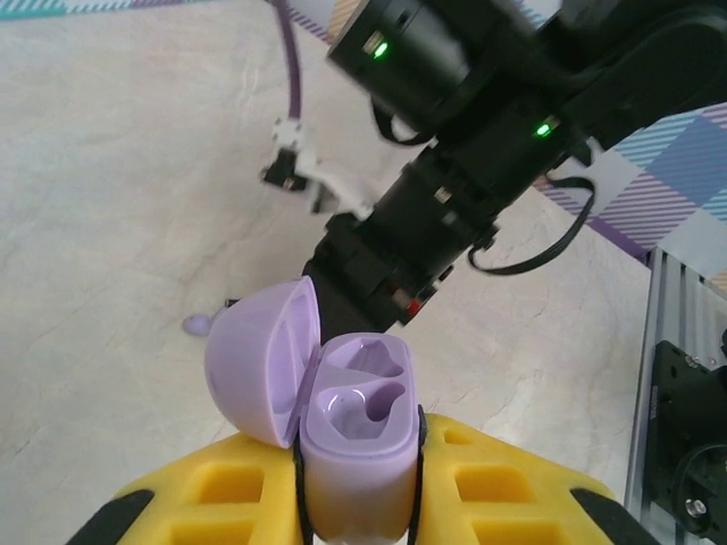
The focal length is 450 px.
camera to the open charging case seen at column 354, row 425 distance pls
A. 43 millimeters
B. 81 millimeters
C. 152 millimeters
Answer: B.
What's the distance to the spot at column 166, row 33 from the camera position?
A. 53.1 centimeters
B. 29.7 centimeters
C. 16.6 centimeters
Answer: A.
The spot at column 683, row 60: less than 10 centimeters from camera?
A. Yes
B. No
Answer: B.
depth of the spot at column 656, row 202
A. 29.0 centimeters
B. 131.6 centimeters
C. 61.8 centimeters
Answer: C.
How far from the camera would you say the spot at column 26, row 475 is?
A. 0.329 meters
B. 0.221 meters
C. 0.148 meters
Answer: B.
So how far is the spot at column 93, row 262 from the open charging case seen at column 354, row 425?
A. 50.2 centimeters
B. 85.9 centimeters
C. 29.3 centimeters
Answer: C.
